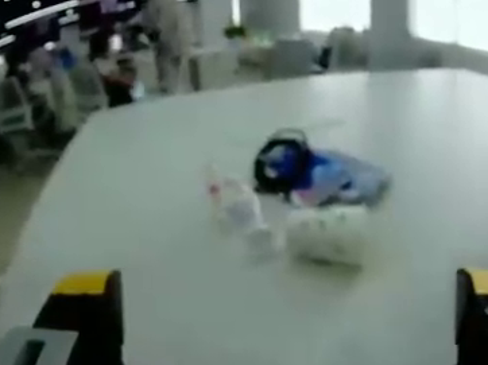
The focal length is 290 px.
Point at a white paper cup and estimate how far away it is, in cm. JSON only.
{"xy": [329, 235], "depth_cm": 28.3}
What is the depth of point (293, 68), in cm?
162.4
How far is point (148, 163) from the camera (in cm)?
54.4
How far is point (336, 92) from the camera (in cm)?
102.6
